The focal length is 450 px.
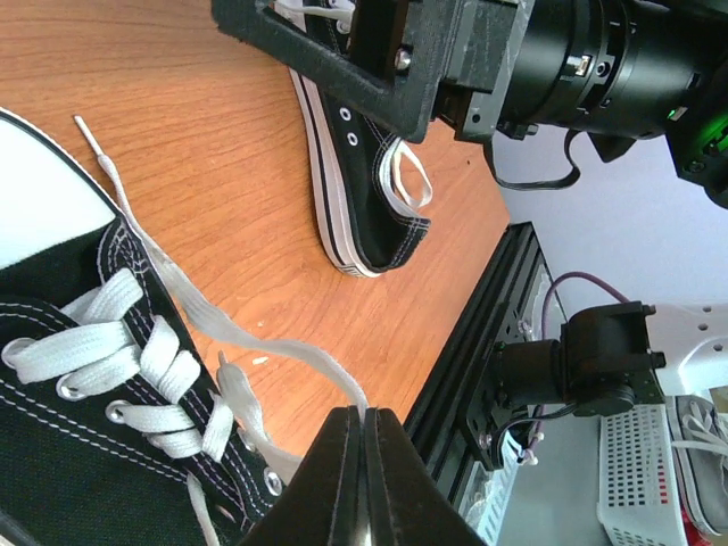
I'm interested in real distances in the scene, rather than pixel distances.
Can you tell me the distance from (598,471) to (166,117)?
0.772 m

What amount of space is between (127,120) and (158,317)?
0.114 metres

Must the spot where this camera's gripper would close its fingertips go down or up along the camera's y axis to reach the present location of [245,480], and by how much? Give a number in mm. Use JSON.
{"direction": "down", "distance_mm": 32}

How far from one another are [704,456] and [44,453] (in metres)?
0.867

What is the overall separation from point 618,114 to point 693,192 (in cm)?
51.7

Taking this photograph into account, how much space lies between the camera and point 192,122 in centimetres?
23.6

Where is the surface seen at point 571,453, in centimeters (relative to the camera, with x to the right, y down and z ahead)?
(29.4, 24.7, 61.3)

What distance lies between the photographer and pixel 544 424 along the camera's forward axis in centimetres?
54.9

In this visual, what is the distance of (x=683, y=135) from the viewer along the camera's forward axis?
0.627 ft

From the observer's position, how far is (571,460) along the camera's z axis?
60.7cm

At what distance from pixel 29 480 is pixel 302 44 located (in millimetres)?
156

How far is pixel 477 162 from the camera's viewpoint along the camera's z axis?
570 millimetres

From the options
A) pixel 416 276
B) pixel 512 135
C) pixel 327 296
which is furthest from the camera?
pixel 416 276

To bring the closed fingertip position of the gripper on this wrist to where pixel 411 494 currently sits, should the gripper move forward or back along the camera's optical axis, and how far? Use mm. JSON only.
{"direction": "back", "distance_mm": 33}

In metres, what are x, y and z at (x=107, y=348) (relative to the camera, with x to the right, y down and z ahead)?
(-0.075, 0.022, 0.131)

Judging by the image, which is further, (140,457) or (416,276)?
(416,276)

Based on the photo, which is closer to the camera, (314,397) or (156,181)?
(156,181)

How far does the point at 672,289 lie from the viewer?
2.144 ft

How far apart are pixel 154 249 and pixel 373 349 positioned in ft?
0.590

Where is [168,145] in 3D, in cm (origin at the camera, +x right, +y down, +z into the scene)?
(-9.6, -6.5, 22.2)

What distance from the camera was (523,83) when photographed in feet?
0.570

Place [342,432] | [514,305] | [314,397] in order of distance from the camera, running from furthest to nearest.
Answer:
[514,305], [314,397], [342,432]

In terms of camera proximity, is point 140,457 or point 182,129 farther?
point 182,129

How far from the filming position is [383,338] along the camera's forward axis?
33.2 centimetres

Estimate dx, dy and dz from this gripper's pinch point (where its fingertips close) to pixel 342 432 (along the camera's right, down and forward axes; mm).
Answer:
(-4, -6, -15)

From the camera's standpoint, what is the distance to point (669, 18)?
0.563ft

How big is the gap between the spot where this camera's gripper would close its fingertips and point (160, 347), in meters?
0.079
